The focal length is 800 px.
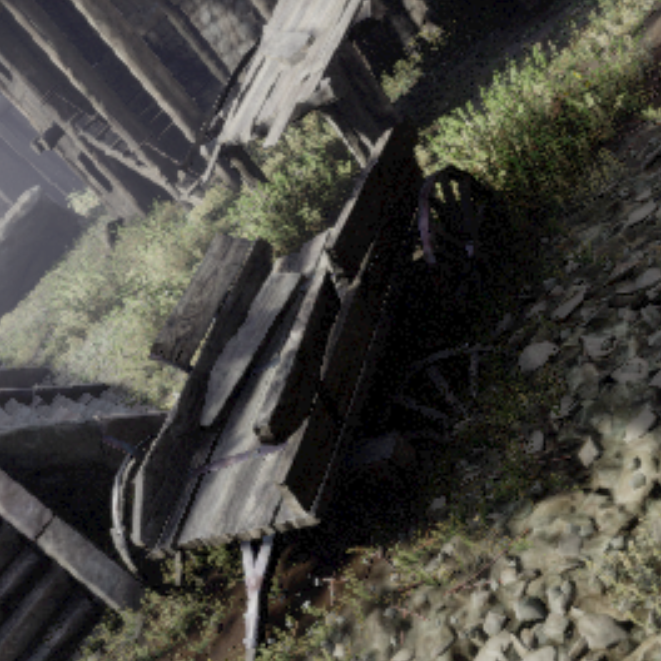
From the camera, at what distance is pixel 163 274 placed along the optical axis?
12.2 metres

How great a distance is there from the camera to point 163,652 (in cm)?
517

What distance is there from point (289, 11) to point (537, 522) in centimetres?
843

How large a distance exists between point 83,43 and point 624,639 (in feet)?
61.3

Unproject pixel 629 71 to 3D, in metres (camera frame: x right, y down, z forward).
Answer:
(2.13, -1.76, 6.58)

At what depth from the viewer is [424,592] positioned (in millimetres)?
3991

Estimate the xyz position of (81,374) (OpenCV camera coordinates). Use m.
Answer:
(-4.00, 0.77, 12.67)

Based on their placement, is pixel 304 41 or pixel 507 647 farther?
pixel 304 41

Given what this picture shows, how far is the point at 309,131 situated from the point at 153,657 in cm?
926

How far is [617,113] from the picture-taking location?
646 cm

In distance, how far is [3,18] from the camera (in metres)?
16.0

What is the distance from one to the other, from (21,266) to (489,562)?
81.6ft

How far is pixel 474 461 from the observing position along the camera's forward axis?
454 centimetres

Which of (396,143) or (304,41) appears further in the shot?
(304,41)

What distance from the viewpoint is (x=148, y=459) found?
209 inches

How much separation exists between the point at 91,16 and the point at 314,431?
1006 centimetres

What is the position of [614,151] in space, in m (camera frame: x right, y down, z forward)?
(1.94, -1.14, 6.14)

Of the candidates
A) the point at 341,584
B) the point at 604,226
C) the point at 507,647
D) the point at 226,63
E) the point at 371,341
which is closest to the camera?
the point at 507,647

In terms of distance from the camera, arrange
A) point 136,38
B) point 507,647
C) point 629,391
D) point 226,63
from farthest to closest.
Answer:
1. point 226,63
2. point 136,38
3. point 629,391
4. point 507,647

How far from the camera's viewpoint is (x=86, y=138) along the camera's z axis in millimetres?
16715

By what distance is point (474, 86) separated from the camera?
932cm

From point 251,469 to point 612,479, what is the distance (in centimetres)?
213

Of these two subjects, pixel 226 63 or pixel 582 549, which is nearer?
pixel 582 549
